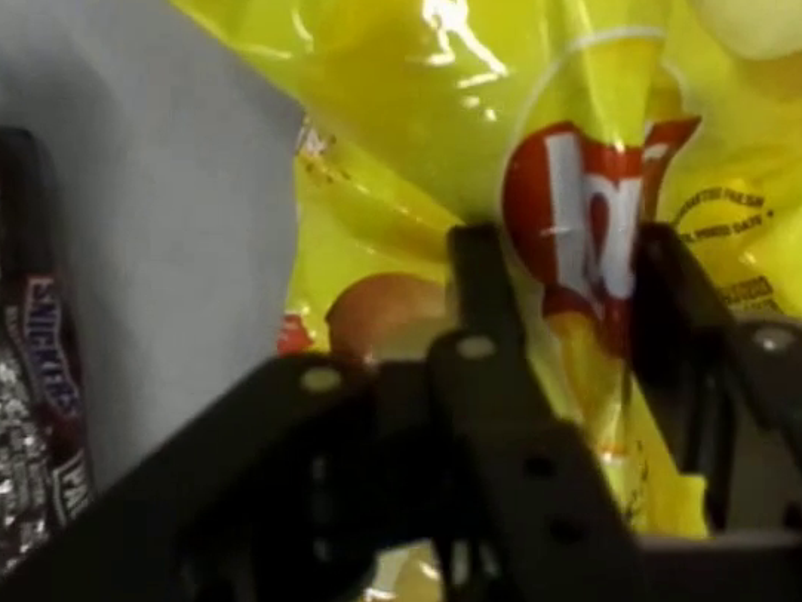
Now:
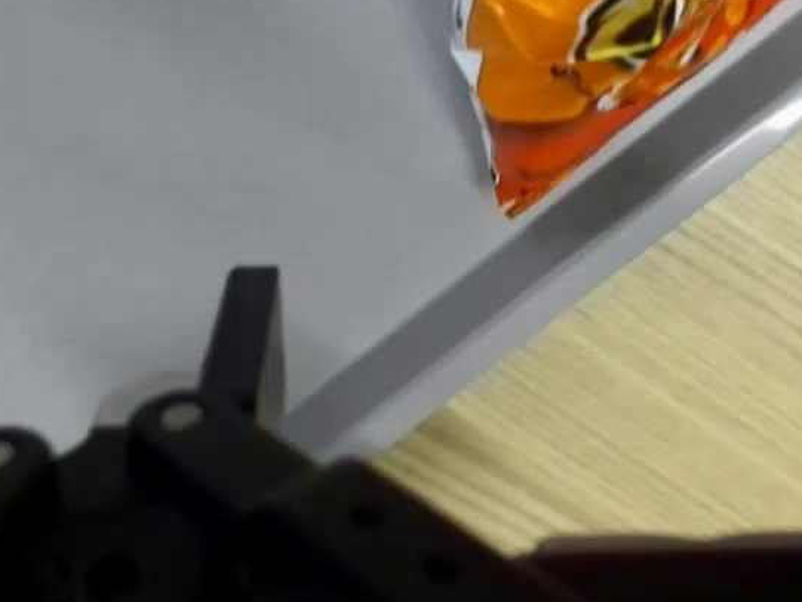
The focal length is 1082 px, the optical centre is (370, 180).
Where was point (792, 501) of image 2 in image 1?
out of view
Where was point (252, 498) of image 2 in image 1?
on the gripper
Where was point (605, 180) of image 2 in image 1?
out of view
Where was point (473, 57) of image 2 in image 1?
out of view
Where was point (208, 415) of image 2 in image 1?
on the gripper
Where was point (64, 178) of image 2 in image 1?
hidden
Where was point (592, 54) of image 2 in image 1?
out of view
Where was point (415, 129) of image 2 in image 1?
out of view
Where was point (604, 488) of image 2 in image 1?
out of view
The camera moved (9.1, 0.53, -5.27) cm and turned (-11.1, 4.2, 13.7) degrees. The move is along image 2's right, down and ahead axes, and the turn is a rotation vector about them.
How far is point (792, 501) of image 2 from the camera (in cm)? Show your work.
In image 1: out of view, so can't triangulate
Depth ≈ 35.0 cm
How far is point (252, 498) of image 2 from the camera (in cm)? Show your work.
In image 1: it moves with the camera, so can't triangulate
Depth ≈ 9.6 cm
